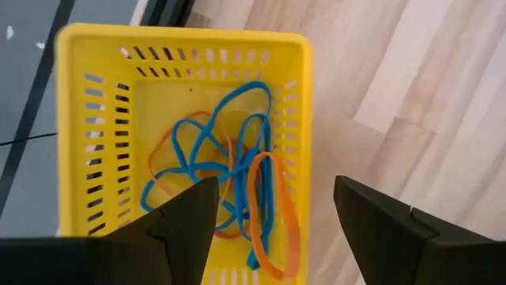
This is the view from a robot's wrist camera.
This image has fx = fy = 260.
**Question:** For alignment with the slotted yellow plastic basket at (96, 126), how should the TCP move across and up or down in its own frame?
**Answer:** Move the gripper 0.09 m to the left and 0.02 m up.

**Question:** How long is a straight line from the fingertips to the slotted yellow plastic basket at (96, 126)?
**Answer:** 0.10 m from the fingertips.

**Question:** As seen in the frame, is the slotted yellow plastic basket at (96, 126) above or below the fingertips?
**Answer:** In the frame, the slotted yellow plastic basket at (96, 126) is above the fingertips.

